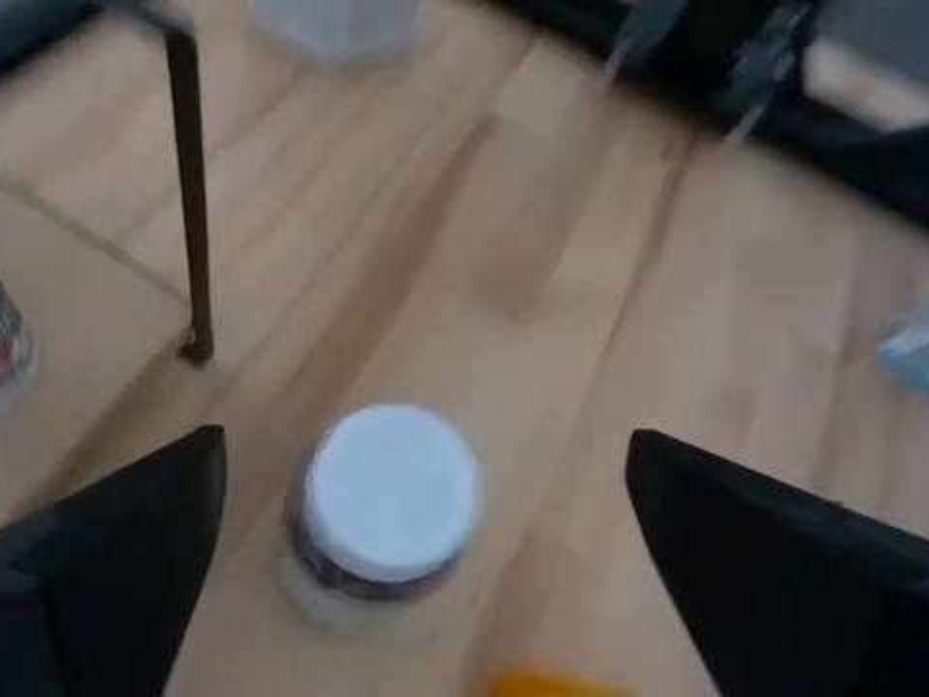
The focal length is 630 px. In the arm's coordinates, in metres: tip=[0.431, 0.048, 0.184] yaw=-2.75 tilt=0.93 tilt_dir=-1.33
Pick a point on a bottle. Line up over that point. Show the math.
Bottle: pixel (384, 508)
Where the gripper would land: (365, 573)
Offset right in the image ≈ 0.003 m
Offset up in the image ≈ 0.016 m
Image right, in the arm's axes = (cos(yaw), sin(yaw)) = (cos(-2.75), sin(-2.75)) = (-0.924, -0.382)
Image up, in the arm's axes = (-sin(yaw), cos(yaw)) = (0.382, -0.924)
Move = offset right × image right + offset up × image up = 0.003 × (-0.924, -0.382) + 0.016 × (0.382, -0.924) = (0.003, -0.016) m
Target = tip + move = (0.431, 0.048) + (0.003, -0.016) = (0.434, 0.032) m
Length of the move = √(0.003² + (-0.016)²) = 0.016 m
Lined up already (within 0.02 m)? 0.016 < 0.02, so yes
